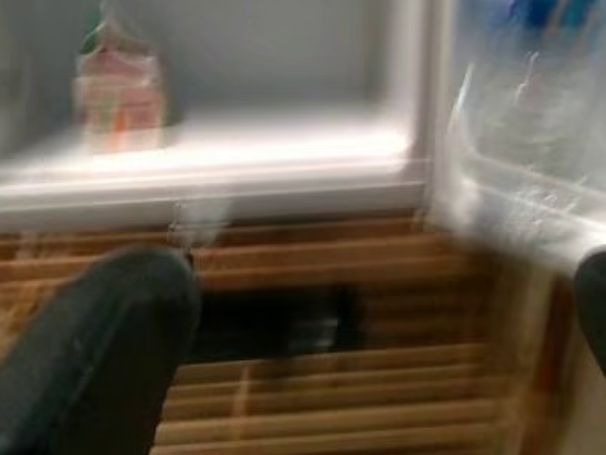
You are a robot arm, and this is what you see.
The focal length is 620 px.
From the camera, how far is the spot at (x=165, y=69), in centimeters? Return JSON. -> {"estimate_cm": 63.4}
From the camera, how far is the spot at (x=390, y=132), in centimeters? Return JSON. -> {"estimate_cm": 56.7}
From the camera, how far is the spot at (x=580, y=446), in centimeters? Return JSON. -> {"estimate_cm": 58.8}
From the camera, how far is the spot at (x=599, y=312), in centimeters? Return JSON. -> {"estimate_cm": 9.4}
From the camera, how far is the spot at (x=154, y=145), in centimeters? Return JSON. -> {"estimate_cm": 57.1}
From the camera, how far is the spot at (x=58, y=187), in centimeters? Return JSON. -> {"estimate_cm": 52.4}
Distance from the spot at (x=58, y=187) to the spot at (x=119, y=335), in centimeters? Return JSON. -> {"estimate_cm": 48.8}
Give the depth of the spot at (x=119, y=335) relative to the camera. [centimeters] Return JSON. -> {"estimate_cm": 7.4}
